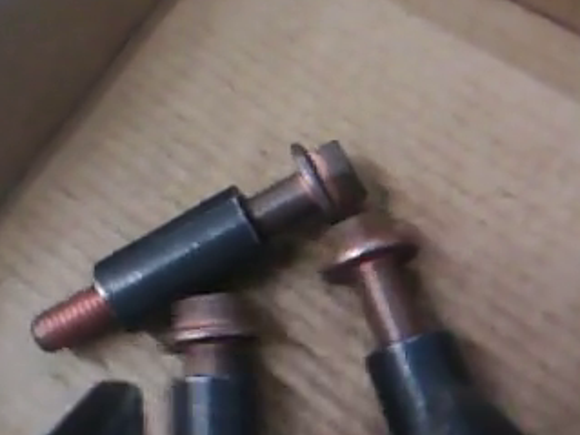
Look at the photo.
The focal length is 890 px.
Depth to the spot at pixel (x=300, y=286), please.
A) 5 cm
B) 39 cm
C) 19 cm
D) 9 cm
C
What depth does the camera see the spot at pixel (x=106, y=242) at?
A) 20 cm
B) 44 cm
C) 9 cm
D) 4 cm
A
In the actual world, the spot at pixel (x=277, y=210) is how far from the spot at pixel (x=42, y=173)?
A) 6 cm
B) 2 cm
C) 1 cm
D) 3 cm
A
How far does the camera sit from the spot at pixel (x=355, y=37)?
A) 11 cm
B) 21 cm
B
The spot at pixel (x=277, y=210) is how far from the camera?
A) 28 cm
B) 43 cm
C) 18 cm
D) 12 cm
C
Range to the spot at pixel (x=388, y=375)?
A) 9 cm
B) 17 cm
B
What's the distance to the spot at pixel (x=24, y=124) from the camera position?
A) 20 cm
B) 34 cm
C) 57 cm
A
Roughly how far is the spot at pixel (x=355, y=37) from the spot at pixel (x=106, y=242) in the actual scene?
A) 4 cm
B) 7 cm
B
